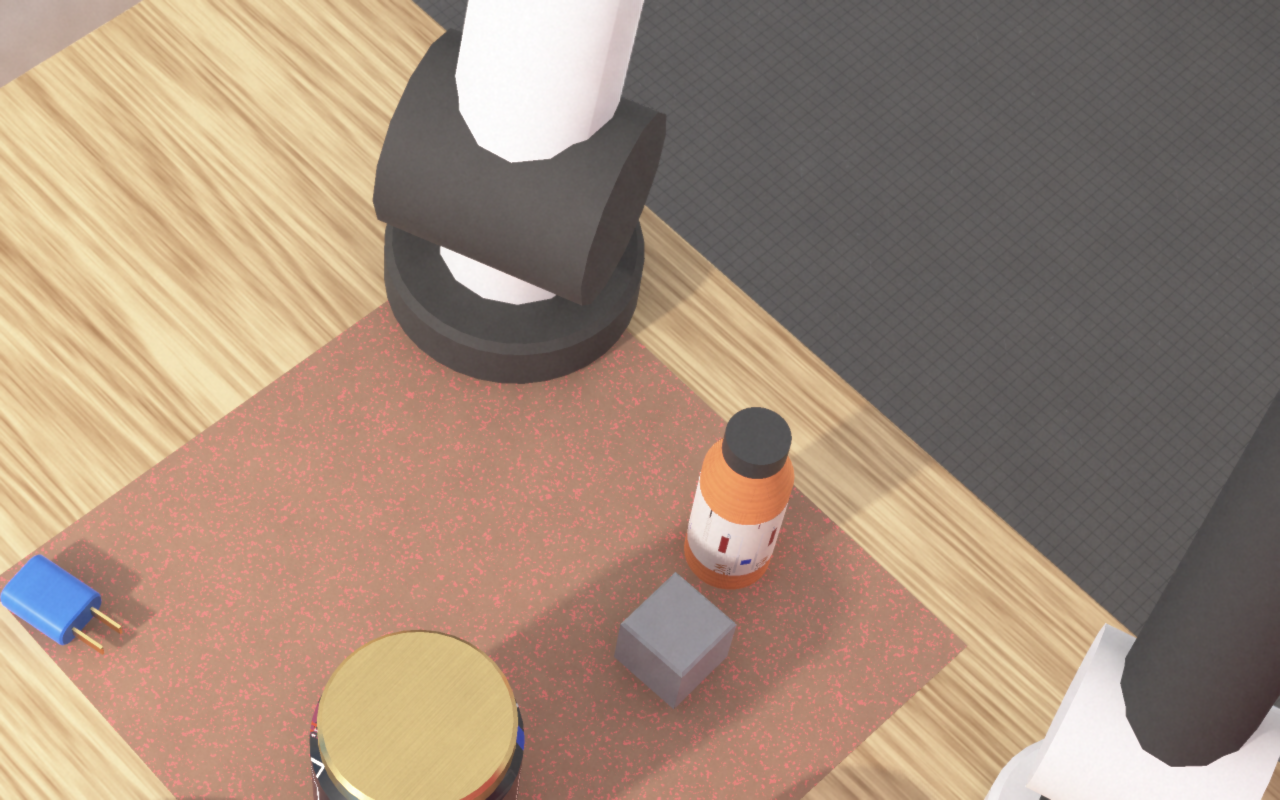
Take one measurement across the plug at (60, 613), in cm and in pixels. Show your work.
Actual size ≈ 2.8 cm
Endpoints: (46, 634), (82, 582)
Apparent size = √((82 − 46)² + (634 − 582)²) = 63 px
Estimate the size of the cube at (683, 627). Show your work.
Actual size ≈ 4.9 cm
Endpoints: (640, 678), (708, 600)
Apparent size = √((708 − 640)² + (678 − 600)²) = 103 px
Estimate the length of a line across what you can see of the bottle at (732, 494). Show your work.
Actual size ≈ 4.1 cm
Endpoints: (698, 485), (785, 510)
Apparent size = √((785 − 698)² + (510 − 485)²) = 91 px
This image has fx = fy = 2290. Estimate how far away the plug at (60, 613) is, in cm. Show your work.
Depth = focal length × actual size ÷ apparent size = 2290 × 2.8 ÷ 63 = 101.8 cm
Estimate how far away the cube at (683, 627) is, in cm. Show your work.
Depth = focal length × actual size ÷ apparent size = 2290 × 4.9 ÷ 103 = 108.9 cm
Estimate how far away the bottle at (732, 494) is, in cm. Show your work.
Depth = focal length × actual size ÷ apparent size = 2290 × 4.1 ÷ 91 = 103.2 cm
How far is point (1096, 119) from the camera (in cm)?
233.0
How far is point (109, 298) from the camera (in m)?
1.159
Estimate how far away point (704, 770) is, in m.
1.056
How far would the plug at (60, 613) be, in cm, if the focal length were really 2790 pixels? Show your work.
Depth = focal length × actual size ÷ apparent size = 2790 × 2.8 ÷ 63 = 124.0 cm
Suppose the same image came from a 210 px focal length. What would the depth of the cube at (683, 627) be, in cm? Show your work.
Depth = focal length × actual size ÷ apparent size = 210 × 4.9 ÷ 103 = 10.0 cm
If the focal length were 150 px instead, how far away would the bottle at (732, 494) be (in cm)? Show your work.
Depth = focal length × actual size ÷ apparent size = 150 × 4.1 ÷ 91 = 6.8 cm
